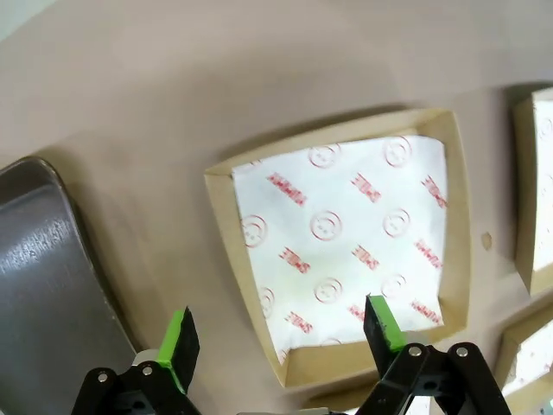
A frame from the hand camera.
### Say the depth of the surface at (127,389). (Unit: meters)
Around 0.085 meters.

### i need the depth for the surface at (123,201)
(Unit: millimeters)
Depth: 175 millimeters.

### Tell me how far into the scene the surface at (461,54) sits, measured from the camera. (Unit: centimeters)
The depth is 15.6 centimeters.

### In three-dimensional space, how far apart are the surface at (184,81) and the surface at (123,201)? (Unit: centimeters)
Just about 7.9 centimeters.

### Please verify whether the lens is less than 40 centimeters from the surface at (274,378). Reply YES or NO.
YES

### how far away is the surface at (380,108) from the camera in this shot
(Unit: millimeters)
That's 165 millimeters.

